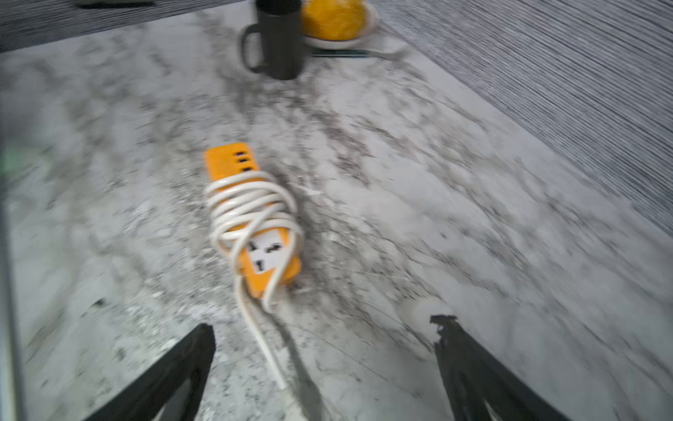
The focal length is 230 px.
Distance, please: fingertips to the black mug at (279,40). Measure in mm.
Answer:
roughly 413 millimeters
